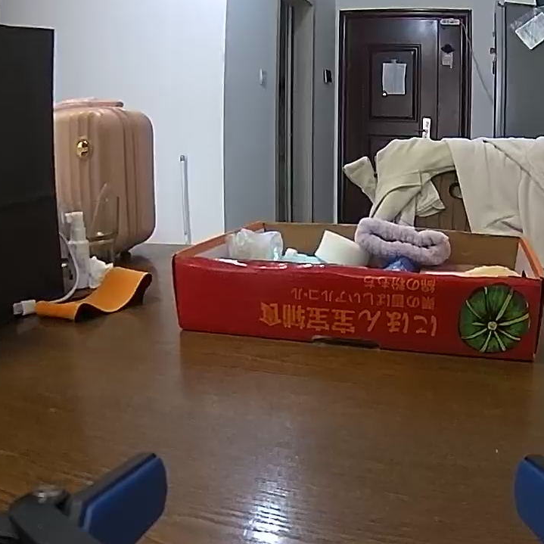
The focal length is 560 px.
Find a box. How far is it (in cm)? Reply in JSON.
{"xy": [439, 312], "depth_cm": 44.6}
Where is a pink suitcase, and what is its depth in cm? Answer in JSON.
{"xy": [103, 141], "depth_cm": 71.9}
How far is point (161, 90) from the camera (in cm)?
285.3
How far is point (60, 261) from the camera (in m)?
0.604
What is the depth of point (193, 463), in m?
0.302
